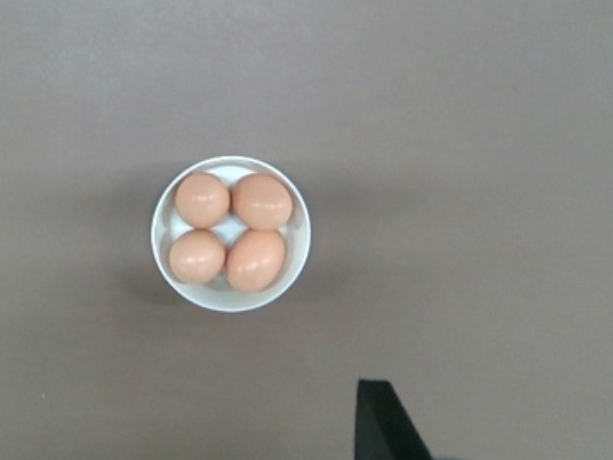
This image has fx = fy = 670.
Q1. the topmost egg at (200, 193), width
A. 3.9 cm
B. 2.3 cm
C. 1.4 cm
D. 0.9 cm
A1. A. 3.9 cm

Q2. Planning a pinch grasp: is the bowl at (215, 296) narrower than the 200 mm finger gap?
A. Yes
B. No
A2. A. Yes

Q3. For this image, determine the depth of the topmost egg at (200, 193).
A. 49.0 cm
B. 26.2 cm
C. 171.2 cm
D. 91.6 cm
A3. A. 49.0 cm

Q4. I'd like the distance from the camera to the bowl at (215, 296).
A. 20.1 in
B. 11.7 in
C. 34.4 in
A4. A. 20.1 in

